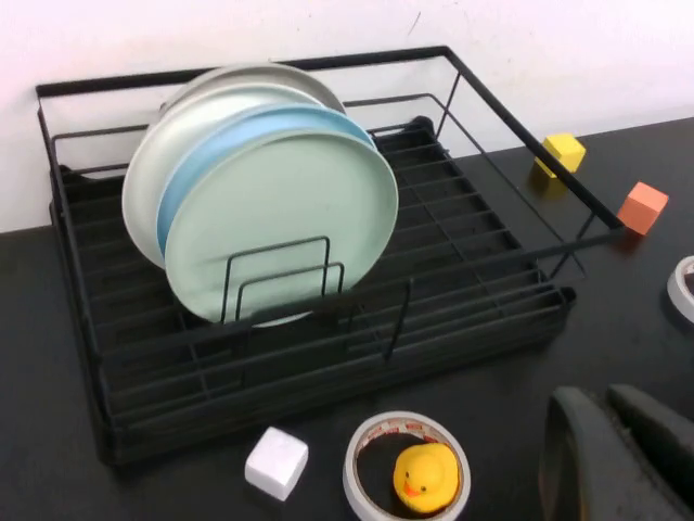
### What's the z-distance of the light blue plate from the camera? Give it in centimetres.
46.3

### Hey, how wide's the white cube? Give it in centimetres.
3.9

### How much is the distance from the light blue plate at 252,125 to the tape roll at 403,422? Give it in centimetres.
25.7

### How far is the white cube at 278,458 to the yellow rubber duck at 427,472? Give it in centimetres.
10.7

